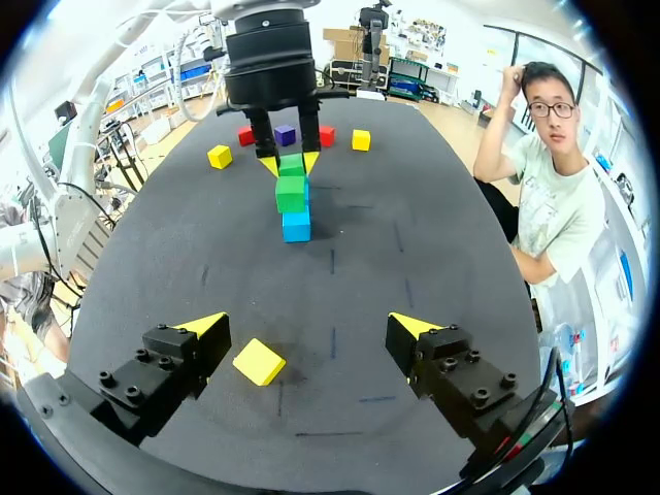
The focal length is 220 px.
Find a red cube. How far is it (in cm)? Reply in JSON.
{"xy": [326, 131], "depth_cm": 36.8}
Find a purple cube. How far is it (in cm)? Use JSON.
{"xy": [285, 133], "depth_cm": 36.7}
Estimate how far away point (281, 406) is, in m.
0.148
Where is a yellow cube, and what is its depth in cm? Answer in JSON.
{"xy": [255, 361], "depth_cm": 14.7}
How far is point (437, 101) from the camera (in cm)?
302.1
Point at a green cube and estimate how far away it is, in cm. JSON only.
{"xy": [290, 190], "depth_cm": 22.0}
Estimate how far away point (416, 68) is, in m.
2.704
